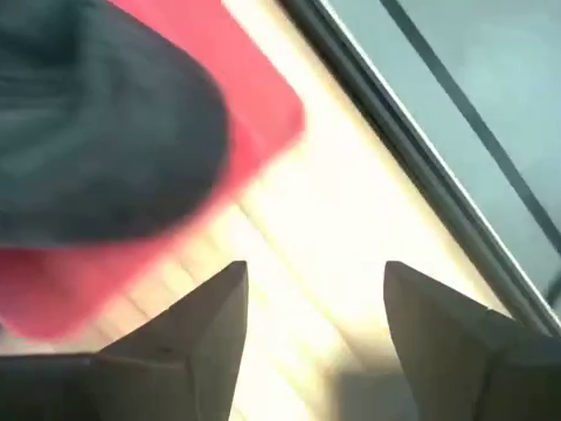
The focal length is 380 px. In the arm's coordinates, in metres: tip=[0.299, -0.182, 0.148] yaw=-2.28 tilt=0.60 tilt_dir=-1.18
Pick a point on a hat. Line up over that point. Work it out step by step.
Hat: pixel (52, 129)
Going straight down, the gripper lands at: (231, 276)
Offset right in the image: about -0.096 m
Offset up in the image: about 0.066 m
Image right, in the arm's axes = (cos(yaw), sin(yaw)) = (cos(-2.28), sin(-2.28)) = (-0.651, -0.759)
Image up, in the arm's axes = (-sin(yaw), cos(yaw)) = (0.759, -0.651)
Move = offset right * image right + offset up * image up = -0.096 * (-0.651, -0.759) + 0.066 * (0.759, -0.651) = (0.113, 0.030) m
Target = tip + move = (0.299, -0.182) + (0.113, 0.030) = (0.412, -0.152) m
Distance to move = sqrt(0.113^2 + 0.030^2) = 0.117 m
Lined up before moving (within 0.02 m)? 0.117 >= 0.02, so no
